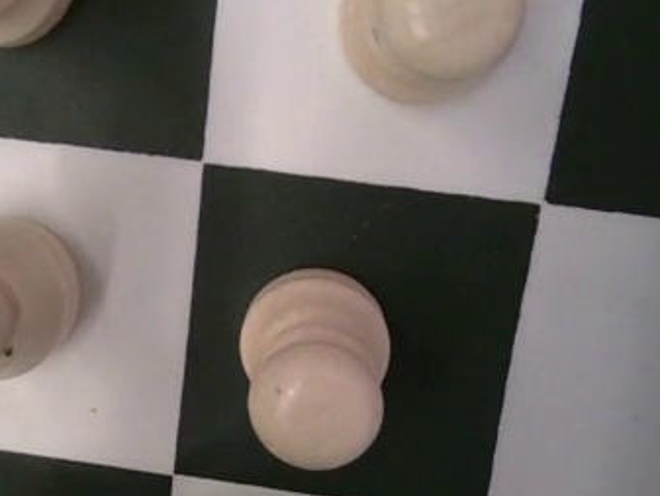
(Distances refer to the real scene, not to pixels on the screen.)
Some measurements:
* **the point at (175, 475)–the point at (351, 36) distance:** 2.1 inches.
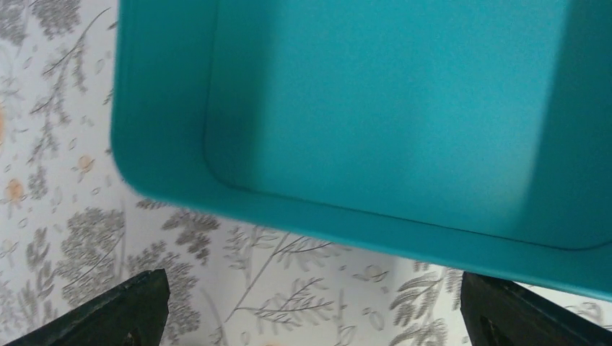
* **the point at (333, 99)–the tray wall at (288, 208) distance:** 2.1 inches.
